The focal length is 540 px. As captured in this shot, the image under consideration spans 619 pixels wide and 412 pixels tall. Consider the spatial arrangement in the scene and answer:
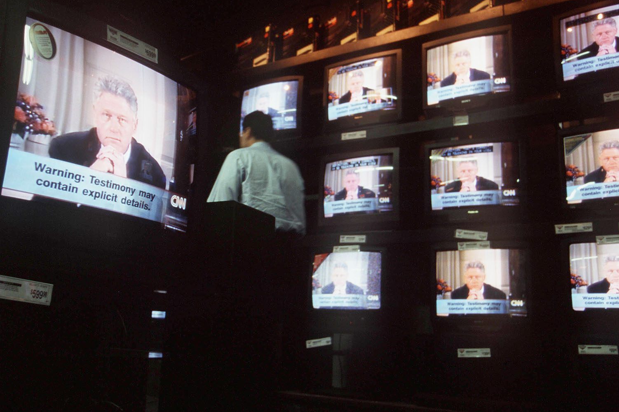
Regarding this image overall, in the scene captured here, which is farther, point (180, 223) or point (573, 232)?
point (573, 232)

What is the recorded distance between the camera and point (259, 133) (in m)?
2.99

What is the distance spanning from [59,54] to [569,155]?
2222 mm

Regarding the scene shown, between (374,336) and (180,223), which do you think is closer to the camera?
(180,223)

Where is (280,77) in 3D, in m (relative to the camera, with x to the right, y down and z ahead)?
(-0.18, -0.79, 3.32)

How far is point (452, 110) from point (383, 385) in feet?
4.88

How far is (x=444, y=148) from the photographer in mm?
2826

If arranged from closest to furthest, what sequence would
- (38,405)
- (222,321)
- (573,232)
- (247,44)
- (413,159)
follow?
(38,405) < (222,321) < (573,232) < (413,159) < (247,44)

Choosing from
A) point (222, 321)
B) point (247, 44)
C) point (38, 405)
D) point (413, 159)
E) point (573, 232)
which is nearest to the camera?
point (38, 405)

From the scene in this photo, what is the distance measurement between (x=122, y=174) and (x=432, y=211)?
1828 millimetres

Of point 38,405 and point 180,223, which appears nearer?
point 38,405

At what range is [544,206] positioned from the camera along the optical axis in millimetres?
2946

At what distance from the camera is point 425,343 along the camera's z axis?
2660 mm

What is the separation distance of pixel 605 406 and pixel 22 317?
218 centimetres

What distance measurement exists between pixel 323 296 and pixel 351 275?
0.19m

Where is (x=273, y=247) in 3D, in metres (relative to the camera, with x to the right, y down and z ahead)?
(-0.11, 0.13, 1.70)

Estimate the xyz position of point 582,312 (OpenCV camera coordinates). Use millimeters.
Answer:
(1195, 468, 2358)

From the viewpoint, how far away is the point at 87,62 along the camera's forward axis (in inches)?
52.0

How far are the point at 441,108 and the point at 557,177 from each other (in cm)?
77

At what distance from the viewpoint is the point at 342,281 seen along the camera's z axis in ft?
9.55

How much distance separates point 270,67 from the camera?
362 cm

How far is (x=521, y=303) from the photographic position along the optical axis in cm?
249

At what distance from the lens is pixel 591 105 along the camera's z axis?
2590mm
